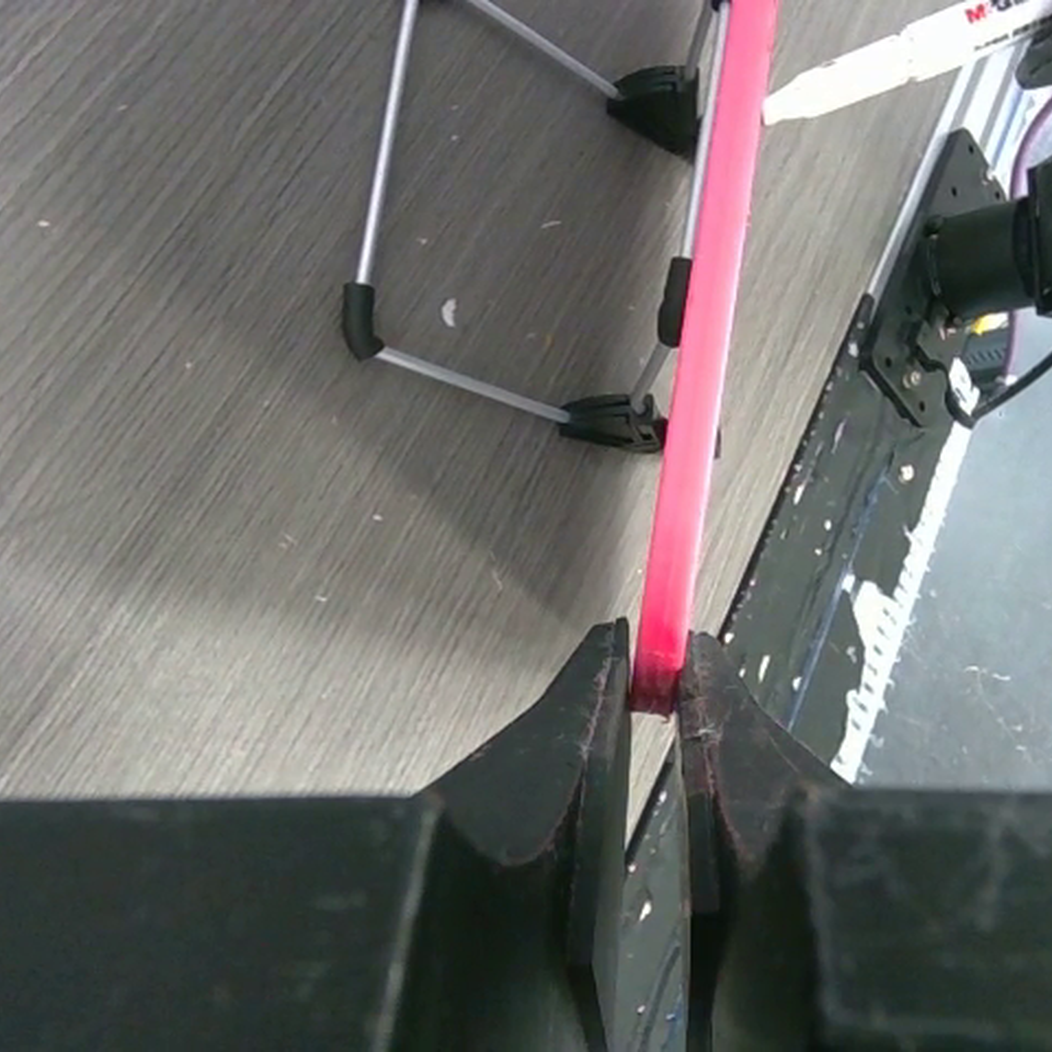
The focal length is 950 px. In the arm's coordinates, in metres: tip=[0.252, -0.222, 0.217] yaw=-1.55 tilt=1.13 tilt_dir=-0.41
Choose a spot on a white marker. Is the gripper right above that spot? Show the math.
White marker: at (893, 64)
Spot straight below the gripper: (230, 632)
Offset right in the picture ≈ 0.040 m
Offset up in the picture ≈ 0.104 m
Picture right, in the arm's axes = (cos(yaw), sin(yaw)) = (cos(-1.55), sin(-1.55)) = (0.021, -1.000)
Picture up, in the arm's axes = (-sin(yaw), cos(yaw)) = (1.000, 0.021)
Move = offset right · picture right + offset up · picture up = 0.040 · (0.021, -1.000) + 0.104 · (1.000, 0.021) = (0.105, -0.038) m
Goal = tip + move = (0.252, -0.222) + (0.105, -0.038) = (0.357, -0.260) m
Length of the move = √(0.105² + (-0.038)²) = 0.112 m
Lined up (within 0.02 m)? 0.112 ≥ 0.02, so no
